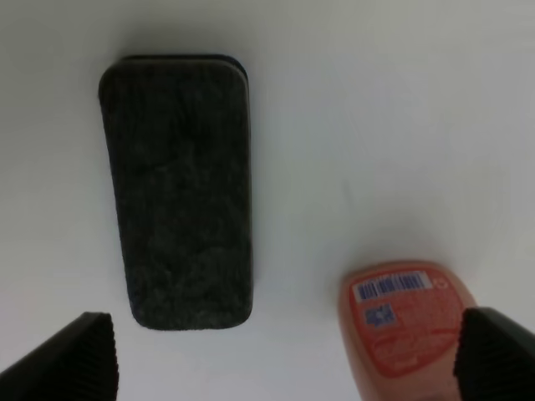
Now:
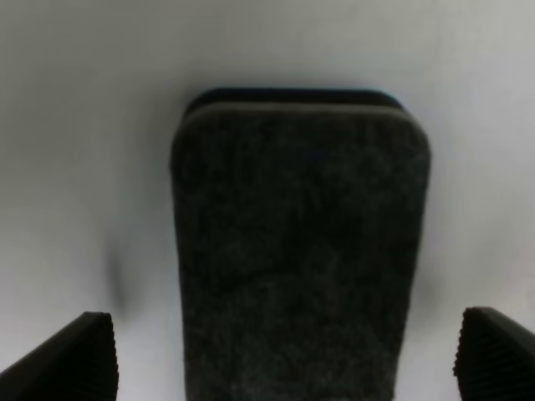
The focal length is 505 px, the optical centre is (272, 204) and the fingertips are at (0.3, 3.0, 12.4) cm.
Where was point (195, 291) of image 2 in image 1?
[119, 173]
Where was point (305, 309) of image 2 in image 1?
[187, 186]
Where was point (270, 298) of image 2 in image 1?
[166, 180]
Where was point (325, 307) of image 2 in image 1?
[198, 182]
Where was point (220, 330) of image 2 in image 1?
[137, 200]
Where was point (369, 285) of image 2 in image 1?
[222, 168]
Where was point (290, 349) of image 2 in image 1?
[182, 213]
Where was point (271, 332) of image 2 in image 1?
[169, 202]
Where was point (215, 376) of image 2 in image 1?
[137, 231]
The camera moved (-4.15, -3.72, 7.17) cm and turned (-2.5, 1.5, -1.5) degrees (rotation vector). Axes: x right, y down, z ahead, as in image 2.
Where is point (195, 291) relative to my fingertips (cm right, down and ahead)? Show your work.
Match in image 1: (119, 173)
Lens distortion: small
Without the rotation = (119, 173) rotated by (2.5, -1.5, 1.5) degrees = (105, 146)
Parallax in y = 146 − 291 = -145 px
Pixels from centre = 146 − 204 = -58 px
Depth = (focal length × move down − pixels from centre × move ahead) / parallax = (505 × (-3.72) − (-58) × 7.17) / (-145) = (-1878.6 − (-415.86)) / (-145) = -1462.74 / (-145) = 10.1 cm
Right of the camera = (x − centre x) × depth / focal length = (195 − 272) × 10.1 / 505 = -1.5 cm
Down from the camera = (y − centre y) × depth / focal length = (291 − 204) × 10.1 / 505 = 1.7 cm
From the fingertips = (right, down, depth) − fingertips = (-1.5, 1.7, 10.1) − (0.3, 3.0, 12.4) = (-1.8, -1.3, -2.3) cm
Would the fingertips close on that exact spot? no
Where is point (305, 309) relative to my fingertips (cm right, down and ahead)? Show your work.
Match in image 1: (187, 186)
Lens distortion: small
Without the rotation = (187, 186) rotated by (2.5, -1.5, 1.5) degrees = (174, 161)
Parallax in y = 161 − 309 = -148 px
Pixels from centre = 161 − 204 = -43 px
Depth = (focal length × move down − pixels from centre × move ahead) / parallax = (505 × (-3.72) − (-43) × 7.17) / (-148) = (-1878.6 − (-308.31)) / (-148) = -1570.29 / (-148) = 10.6 cm
Right of the camera = (x − centre x) × depth / focal length = (305 − 272) × 10.6 / 505 = 0.7 cm
Down from the camera = (y − centre y) × depth / focal length = (309 − 204) × 10.6 / 505 = 2.2 cm
From the fingertips = (right, down, depth) − fingertips = (0.7, 2.2, 10.6) − (0.3, 3.0, 12.4) = (0.4, -0.8, -1.8) cm
Would the fingertips close on that exact spot? maybe
